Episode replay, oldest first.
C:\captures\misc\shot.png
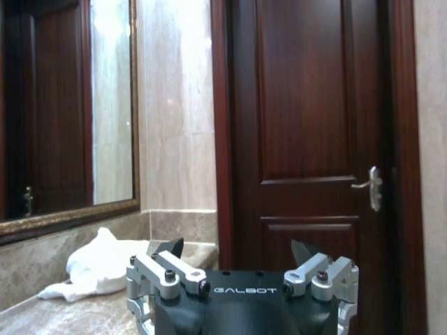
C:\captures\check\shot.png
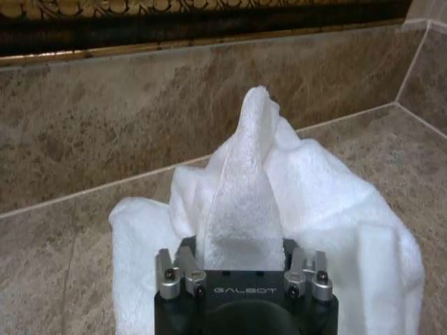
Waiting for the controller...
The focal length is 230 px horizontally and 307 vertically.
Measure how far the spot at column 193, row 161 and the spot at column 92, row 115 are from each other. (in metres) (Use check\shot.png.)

0.134 metres

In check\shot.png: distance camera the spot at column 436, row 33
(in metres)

0.385 metres

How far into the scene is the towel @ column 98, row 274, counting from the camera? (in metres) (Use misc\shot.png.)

0.649 metres

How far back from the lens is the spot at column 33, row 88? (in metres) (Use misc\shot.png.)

1.500 metres

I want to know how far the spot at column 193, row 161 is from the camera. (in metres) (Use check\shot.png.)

0.328 metres

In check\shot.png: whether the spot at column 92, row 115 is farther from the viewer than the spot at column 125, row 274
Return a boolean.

true

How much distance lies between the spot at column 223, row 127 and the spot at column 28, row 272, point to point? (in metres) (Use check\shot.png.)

0.240 metres

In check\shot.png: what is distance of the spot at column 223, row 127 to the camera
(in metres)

0.311 metres

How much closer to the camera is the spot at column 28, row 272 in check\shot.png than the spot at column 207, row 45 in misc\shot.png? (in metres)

0.906 metres

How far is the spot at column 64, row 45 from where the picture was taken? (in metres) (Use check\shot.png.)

0.205 metres

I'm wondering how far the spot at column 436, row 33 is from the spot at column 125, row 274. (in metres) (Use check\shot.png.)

0.537 metres

